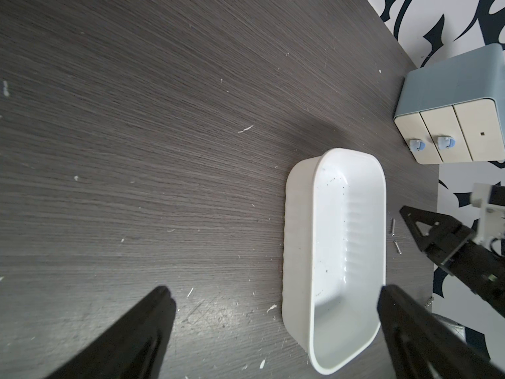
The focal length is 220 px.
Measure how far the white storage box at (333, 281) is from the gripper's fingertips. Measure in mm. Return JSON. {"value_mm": 281}
